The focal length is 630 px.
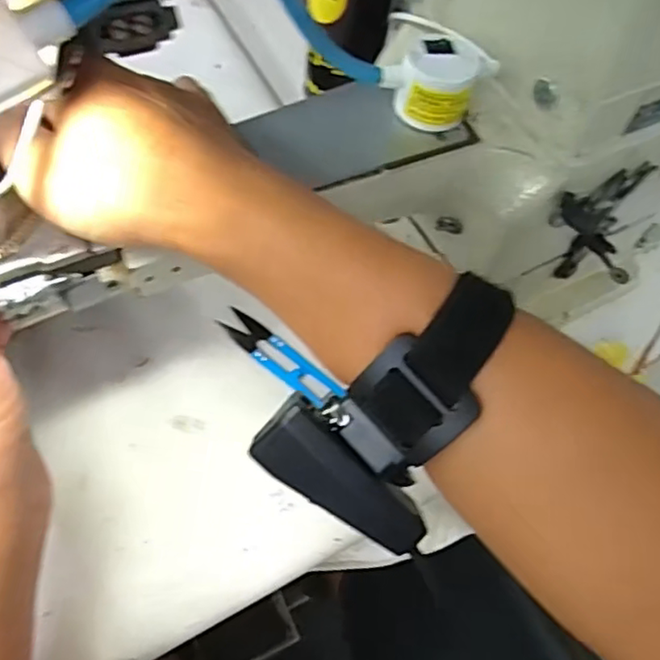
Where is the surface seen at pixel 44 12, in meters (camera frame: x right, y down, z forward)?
(-0.073, -0.082, 0.162)

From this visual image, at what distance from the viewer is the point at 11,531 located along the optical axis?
241 millimetres

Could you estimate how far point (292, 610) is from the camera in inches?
37.46

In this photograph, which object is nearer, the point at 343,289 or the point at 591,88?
the point at 343,289

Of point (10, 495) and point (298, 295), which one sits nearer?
point (298, 295)

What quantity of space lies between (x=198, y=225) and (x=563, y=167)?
0.639 feet

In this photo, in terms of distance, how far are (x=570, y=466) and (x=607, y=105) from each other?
183mm

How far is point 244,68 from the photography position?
0.535 metres

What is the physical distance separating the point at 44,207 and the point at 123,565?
0.601 feet

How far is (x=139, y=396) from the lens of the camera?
1.213 ft

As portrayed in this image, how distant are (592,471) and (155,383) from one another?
0.262m

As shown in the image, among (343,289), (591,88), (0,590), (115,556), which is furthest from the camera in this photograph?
(115,556)

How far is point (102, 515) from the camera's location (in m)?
0.324

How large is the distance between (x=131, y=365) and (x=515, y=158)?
248 mm

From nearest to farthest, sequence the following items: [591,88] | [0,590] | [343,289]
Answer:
1. [343,289]
2. [0,590]
3. [591,88]

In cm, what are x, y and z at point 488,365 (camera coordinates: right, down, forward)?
(5.0, 1.1, 20.0)

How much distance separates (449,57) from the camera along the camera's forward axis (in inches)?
11.77

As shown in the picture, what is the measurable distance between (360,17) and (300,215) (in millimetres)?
351

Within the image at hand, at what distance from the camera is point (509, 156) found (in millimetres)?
316

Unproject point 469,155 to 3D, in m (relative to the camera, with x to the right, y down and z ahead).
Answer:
(0.070, -0.087, 0.315)

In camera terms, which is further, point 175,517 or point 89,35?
point 175,517

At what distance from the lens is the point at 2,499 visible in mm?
236

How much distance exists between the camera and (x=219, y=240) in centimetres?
21.3
